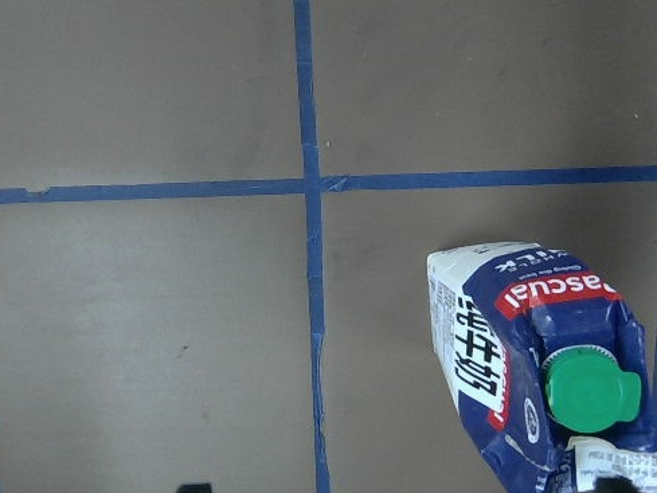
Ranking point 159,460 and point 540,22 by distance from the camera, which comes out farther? Point 159,460
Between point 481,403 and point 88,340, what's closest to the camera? Point 481,403
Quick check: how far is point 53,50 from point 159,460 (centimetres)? About 28.8 centimetres
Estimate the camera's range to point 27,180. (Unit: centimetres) About 42.4 centimetres
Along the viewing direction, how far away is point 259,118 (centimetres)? About 40.9 centimetres
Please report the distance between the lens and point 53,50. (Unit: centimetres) About 40.8 centimetres
